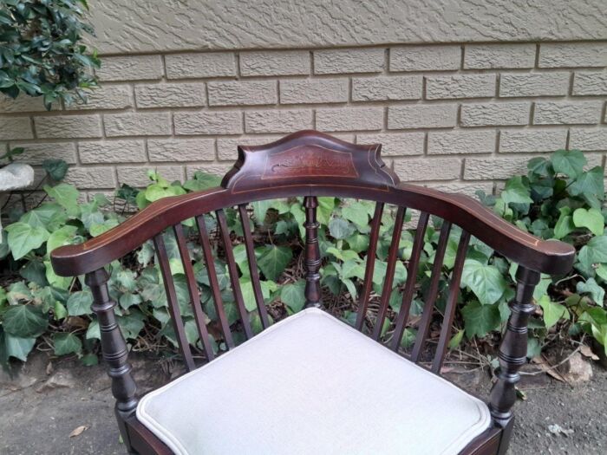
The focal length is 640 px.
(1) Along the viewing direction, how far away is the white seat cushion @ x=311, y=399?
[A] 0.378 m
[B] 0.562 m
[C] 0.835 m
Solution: [C] 0.835 m
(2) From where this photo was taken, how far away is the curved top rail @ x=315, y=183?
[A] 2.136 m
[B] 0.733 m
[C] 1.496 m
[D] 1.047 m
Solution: [D] 1.047 m
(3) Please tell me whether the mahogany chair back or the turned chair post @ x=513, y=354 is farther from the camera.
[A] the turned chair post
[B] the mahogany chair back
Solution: [B] the mahogany chair back
